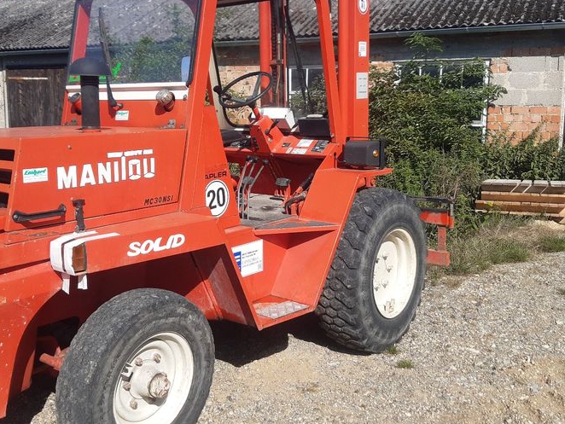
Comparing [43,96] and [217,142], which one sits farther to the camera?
[43,96]

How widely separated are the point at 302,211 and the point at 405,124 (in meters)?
4.96

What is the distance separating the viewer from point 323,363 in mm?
4852

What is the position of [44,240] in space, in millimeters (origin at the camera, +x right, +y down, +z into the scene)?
(-1086, 129, 3045)

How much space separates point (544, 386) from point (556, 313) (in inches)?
60.9

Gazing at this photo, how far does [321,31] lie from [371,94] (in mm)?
4871

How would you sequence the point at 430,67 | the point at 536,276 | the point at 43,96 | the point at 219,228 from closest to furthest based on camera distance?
the point at 219,228, the point at 536,276, the point at 430,67, the point at 43,96

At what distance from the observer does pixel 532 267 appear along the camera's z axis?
290 inches

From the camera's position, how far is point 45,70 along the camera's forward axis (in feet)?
52.3

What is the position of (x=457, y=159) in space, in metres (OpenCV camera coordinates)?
(2.41, -0.74, 9.46)

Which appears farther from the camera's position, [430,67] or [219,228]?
[430,67]

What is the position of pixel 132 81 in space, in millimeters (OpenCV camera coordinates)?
(-920, -802, 4079)

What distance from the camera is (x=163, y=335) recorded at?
11.4ft

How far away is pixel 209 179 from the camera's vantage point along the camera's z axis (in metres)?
3.87

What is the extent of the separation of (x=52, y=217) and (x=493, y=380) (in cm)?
313

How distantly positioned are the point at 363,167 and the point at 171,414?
7.81 feet

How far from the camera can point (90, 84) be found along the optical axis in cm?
362

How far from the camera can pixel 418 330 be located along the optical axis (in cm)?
554

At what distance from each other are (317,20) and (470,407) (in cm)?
276

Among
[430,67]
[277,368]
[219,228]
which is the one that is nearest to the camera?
[219,228]

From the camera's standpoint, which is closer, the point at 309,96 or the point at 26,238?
the point at 26,238

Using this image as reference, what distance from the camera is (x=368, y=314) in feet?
15.5

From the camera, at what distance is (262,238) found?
4257 millimetres
